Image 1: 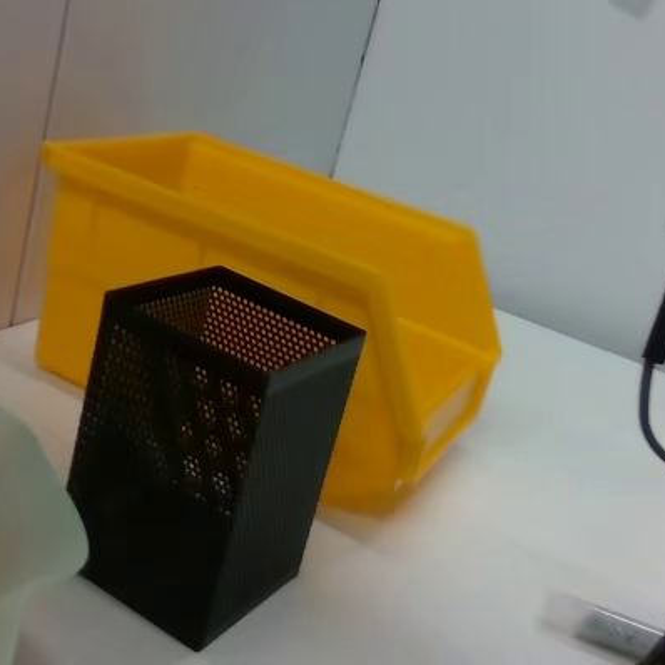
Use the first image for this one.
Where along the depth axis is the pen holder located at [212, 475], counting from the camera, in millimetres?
343 mm
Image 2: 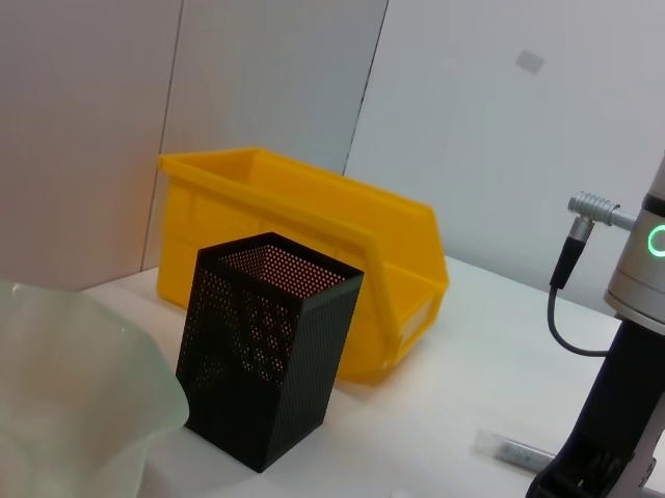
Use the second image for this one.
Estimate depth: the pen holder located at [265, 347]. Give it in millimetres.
339 mm
